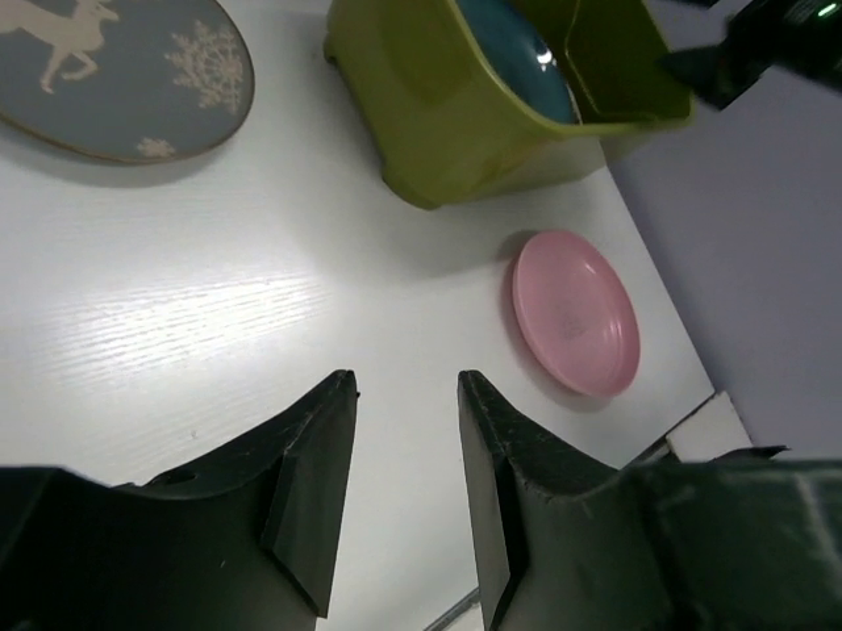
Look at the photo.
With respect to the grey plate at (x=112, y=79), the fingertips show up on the right side of the frame.
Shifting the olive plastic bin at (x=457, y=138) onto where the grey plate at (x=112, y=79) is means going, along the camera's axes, 250 mm to the left, 25 mm up and 52 mm back.
